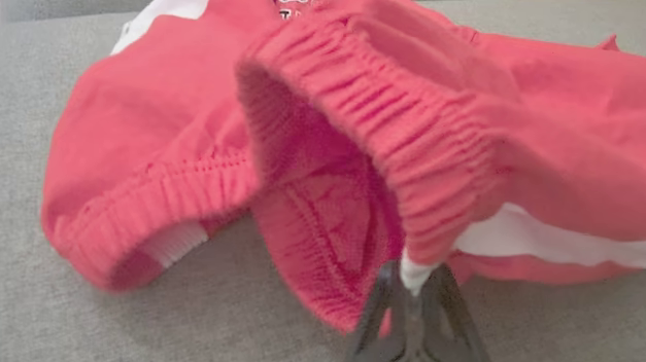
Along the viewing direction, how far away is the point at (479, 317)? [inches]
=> 6.3 in
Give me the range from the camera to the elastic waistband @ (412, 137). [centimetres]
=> 8.5 cm
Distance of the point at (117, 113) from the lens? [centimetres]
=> 18.7 cm
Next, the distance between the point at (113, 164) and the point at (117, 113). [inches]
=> 1.0 in
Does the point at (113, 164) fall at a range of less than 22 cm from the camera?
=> Yes
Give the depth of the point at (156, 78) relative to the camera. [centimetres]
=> 19.5 cm
